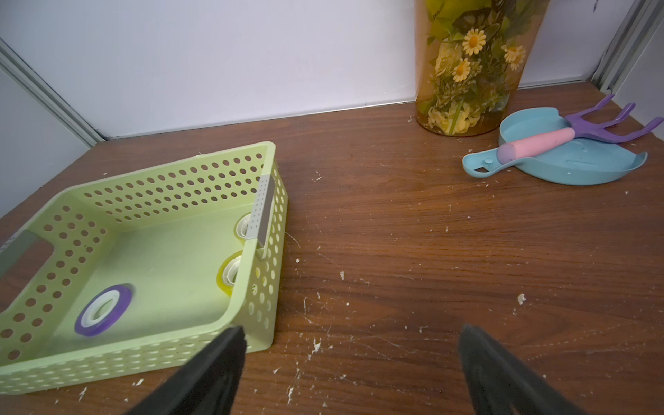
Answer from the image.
[request] the move, not forward, that aims the claw at the blue dustpan? No need to be exact.
[reply] right: 0.30 m; up: 0.01 m
[request] In gripper-forward terms, how far away is the blue dustpan from the tips? No need to be exact.
[reply] around 0.22 m
